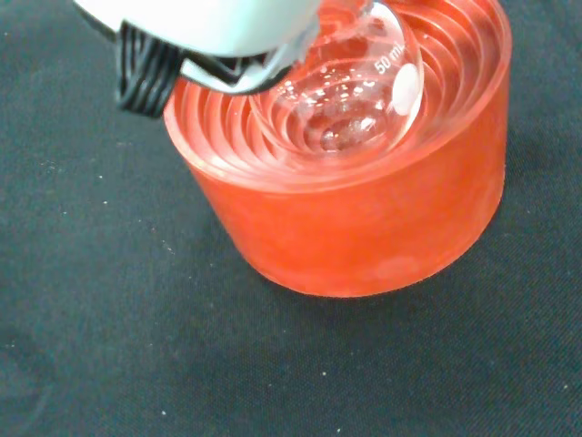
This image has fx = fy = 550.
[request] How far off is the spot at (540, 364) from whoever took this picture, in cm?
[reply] 13.8cm
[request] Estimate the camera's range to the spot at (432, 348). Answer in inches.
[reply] 5.8in
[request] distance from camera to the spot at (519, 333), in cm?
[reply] 14.4cm
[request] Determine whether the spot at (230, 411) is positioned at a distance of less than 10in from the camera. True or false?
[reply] True
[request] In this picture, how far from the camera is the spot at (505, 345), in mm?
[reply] 143mm
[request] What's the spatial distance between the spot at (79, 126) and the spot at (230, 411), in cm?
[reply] 15.3cm
